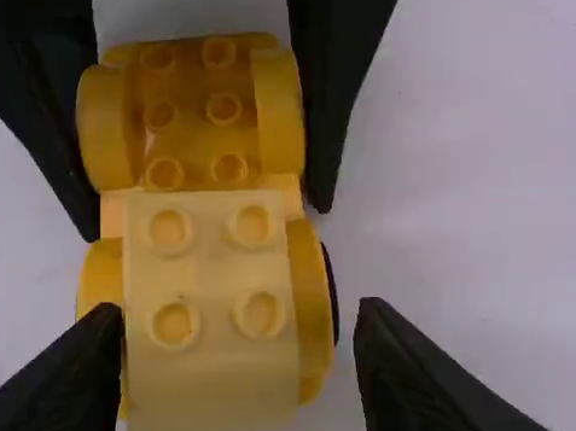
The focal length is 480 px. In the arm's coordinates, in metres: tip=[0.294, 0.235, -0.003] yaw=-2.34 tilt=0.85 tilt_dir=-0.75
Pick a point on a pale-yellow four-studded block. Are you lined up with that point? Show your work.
Pale-yellow four-studded block: at (208, 378)
Going straight down, the gripper lands at: (242, 326)
Gap right in the picture ≈ -0.007 m
Gap up in the picture ≈ -0.009 m
Picture right, in the arm's axes = (cos(yaw), sin(yaw)) = (cos(-2.34), sin(-2.34)) = (-0.696, -0.718)
Picture up, in the arm's axes = (-sin(yaw), cos(yaw)) = (0.718, -0.696)
Move = gap right × picture right + gap up × picture up = -0.007 × (-0.696, -0.718) + (-0.009) × (0.718, -0.696) = (-0.002, 0.011) m
New position = tip + move = (0.294, 0.235) + (-0.002, 0.011) = (0.292, 0.246) m
Distance to move = √((-0.002)² + 0.011²) = 0.011 m
Lined up (within 0.02 m)? 0.011 < 0.02, so yes
